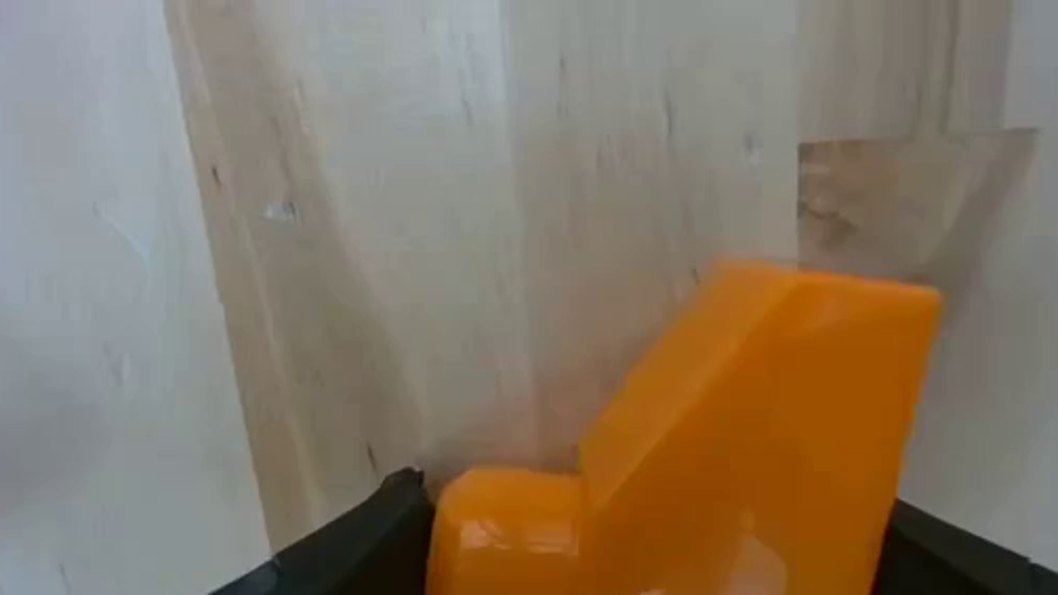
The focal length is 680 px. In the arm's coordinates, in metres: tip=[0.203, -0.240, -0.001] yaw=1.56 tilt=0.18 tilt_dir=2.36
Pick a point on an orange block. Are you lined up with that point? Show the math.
Orange block: at (730, 505)
Going straight down, the gripper lands at: (630, 503)
Gap right in the image ≈ 0.008 m
Gap up in the image ≈ 0.009 m
Image right, in the arm's axes = (cos(yaw), sin(yaw)) = (cos(1.56), sin(1.56)) = (0.011, 1.000)
Image up, in the arm's axes = (-sin(yaw), cos(yaw)) = (-1.000, 0.011)
Move = gap right × image right + gap up × image up = 0.008 × (0.011, 1.000) + 0.009 × (-1.000, 0.011) = (-0.009, 0.008) m
Target = tip + move = (0.203, -0.240) + (-0.009, 0.008) = (0.194, -0.232) m
Distance to move = √((-0.009)² + 0.008²) = 0.012 m
Lined up (within 0.02 m)? 0.012 < 0.02, so yes
